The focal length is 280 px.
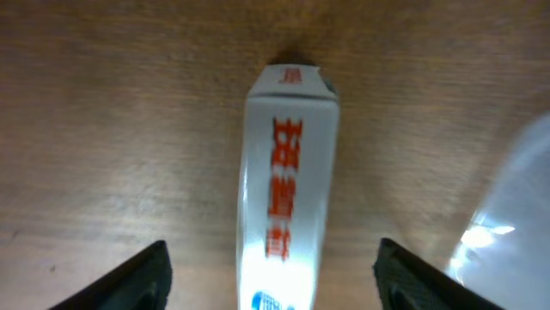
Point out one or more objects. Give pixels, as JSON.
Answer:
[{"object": "box", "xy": [288, 172]}]

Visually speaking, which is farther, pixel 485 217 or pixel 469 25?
pixel 485 217

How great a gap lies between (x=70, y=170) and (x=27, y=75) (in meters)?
0.050

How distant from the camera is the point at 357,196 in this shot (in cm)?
13.5

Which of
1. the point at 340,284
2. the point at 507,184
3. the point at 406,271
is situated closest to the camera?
the point at 406,271

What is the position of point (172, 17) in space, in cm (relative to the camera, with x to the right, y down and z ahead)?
(-4.2, -5.5, 11.1)

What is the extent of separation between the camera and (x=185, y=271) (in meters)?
0.171

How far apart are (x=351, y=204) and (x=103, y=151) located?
128mm

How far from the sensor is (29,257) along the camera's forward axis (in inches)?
7.18

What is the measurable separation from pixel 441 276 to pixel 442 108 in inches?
2.85

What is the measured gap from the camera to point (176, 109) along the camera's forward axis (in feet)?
0.418

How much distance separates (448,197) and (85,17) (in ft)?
0.583

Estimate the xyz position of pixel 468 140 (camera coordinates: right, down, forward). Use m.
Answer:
(0.082, -0.006, 0.117)

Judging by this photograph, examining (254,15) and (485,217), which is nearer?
(254,15)

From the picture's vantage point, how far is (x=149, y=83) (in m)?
0.124

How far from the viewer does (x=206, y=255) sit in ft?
0.534

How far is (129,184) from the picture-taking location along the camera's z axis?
14.8cm

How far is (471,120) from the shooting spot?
114 mm
